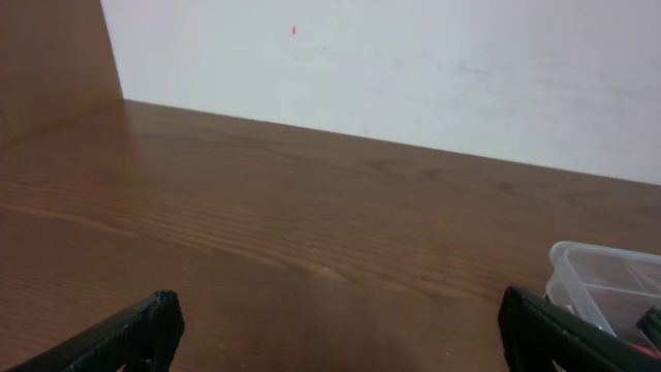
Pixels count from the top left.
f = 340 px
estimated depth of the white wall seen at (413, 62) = 54.6 centimetres
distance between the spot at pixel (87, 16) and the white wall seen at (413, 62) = 56.5 centimetres
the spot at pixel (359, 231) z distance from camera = 38.8 centimetres
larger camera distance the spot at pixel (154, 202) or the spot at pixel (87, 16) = the spot at pixel (87, 16)
